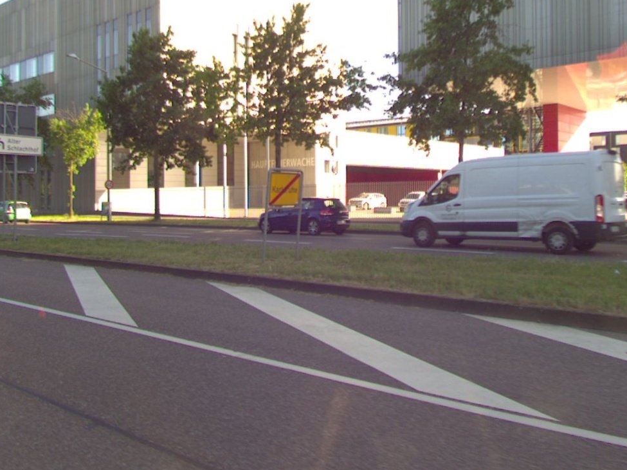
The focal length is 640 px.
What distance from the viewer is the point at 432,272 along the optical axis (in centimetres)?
969

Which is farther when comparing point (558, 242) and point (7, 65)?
point (7, 65)

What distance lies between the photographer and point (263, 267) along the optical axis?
10.8 metres

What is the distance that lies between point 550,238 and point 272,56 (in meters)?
17.4

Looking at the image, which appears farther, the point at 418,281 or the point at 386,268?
the point at 386,268

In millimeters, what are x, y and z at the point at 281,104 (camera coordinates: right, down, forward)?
(-1515, -6010, 30022)

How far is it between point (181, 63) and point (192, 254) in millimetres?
25852

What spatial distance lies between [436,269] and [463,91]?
1649cm

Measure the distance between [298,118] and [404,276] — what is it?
2323 centimetres

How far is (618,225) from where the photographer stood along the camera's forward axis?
14724 mm

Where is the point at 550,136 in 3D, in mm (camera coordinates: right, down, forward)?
(15059, -6111, 40454)

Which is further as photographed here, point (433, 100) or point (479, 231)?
point (433, 100)

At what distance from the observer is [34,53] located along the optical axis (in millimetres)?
61647

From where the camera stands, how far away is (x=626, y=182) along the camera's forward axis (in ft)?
46.9

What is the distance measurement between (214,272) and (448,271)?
3743 mm

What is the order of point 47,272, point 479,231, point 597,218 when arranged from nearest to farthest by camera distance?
point 47,272 → point 597,218 → point 479,231

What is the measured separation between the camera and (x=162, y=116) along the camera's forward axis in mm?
35964

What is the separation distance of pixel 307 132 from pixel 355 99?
11.5ft

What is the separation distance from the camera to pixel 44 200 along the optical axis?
61075 millimetres

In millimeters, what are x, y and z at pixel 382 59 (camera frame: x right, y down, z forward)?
(2672, -6616, 24434)

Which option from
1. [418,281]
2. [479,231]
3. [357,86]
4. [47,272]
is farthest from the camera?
[357,86]

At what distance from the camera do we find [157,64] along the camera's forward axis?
35.3 meters

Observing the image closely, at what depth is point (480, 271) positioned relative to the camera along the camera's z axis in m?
9.91
